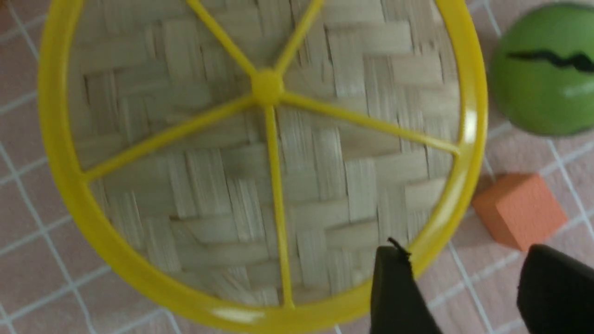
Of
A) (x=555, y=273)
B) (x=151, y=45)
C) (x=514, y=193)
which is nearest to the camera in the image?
(x=555, y=273)

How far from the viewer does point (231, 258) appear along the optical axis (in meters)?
0.207

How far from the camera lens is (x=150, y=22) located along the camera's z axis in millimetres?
199

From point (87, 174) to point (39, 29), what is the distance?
138 mm

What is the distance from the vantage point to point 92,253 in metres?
0.281

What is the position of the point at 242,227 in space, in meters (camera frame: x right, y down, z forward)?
(-0.028, 0.027, 0.206)

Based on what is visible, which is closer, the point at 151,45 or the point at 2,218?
the point at 151,45

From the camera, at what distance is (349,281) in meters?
0.212

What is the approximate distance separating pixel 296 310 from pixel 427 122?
0.375ft

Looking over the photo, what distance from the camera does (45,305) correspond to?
27.9 centimetres

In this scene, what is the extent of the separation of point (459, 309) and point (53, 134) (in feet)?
0.882

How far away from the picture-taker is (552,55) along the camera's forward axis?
0.219 meters

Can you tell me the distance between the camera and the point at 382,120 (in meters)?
0.207

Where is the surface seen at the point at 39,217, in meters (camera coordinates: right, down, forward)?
(-0.172, 0.030, 0.279)

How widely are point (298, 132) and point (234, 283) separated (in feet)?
0.267

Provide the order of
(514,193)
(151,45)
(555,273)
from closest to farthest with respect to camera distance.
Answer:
(555,273) → (151,45) → (514,193)

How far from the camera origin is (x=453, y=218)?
0.216m

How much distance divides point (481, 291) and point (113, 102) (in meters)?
0.260

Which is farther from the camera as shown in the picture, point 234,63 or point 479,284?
point 479,284

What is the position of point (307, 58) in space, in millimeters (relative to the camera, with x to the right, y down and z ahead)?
(4, -55, 202)

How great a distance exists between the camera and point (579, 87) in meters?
0.216

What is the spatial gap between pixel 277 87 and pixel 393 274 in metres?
0.125
